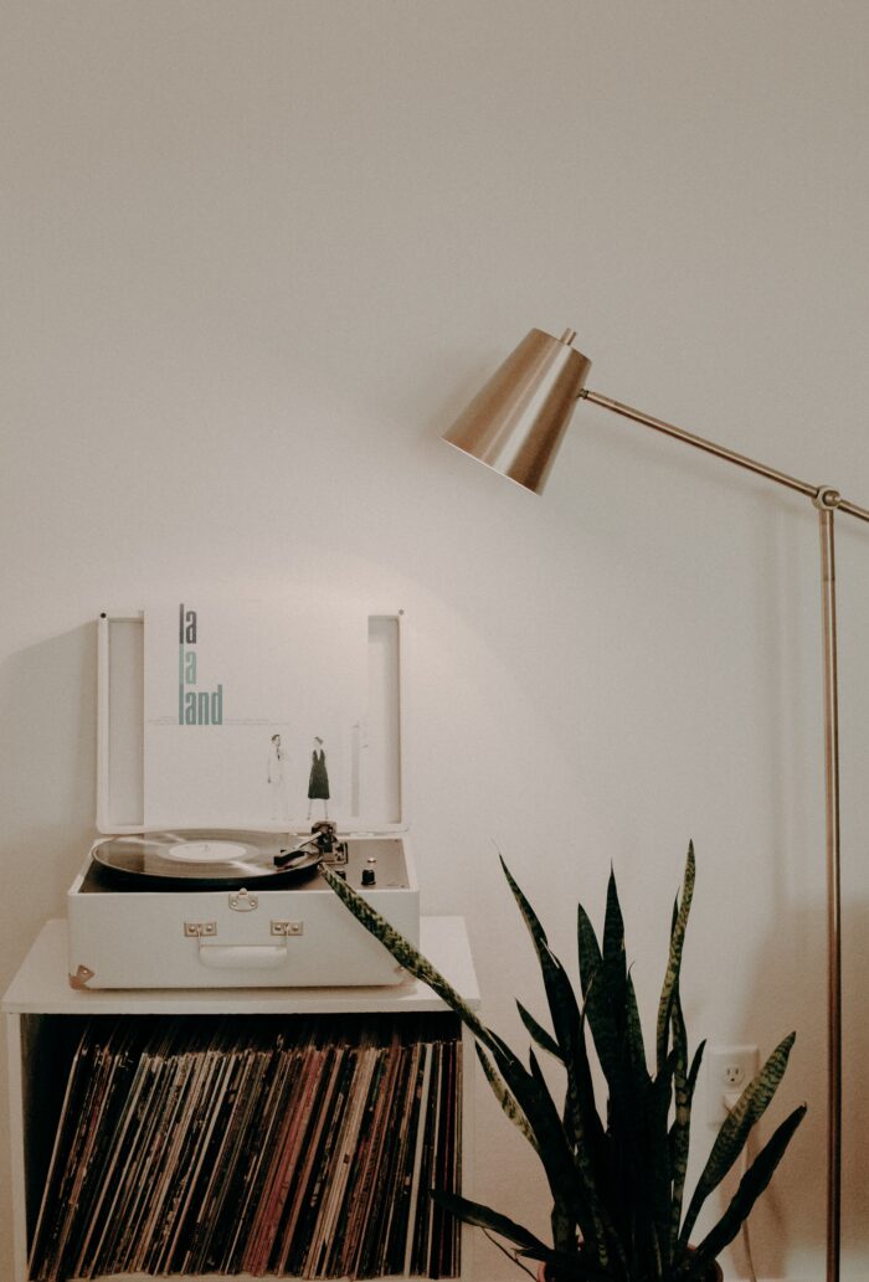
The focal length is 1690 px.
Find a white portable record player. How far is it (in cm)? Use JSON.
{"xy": [246, 863], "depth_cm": 212.7}
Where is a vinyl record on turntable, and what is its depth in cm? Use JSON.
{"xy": [202, 859], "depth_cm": 214.8}
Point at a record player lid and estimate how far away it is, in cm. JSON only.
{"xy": [243, 741], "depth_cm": 237.7}
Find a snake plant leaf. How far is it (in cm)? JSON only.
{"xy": [562, 1028], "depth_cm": 209.0}
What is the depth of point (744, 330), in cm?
244.9
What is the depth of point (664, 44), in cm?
241.3
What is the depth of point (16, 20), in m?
2.36
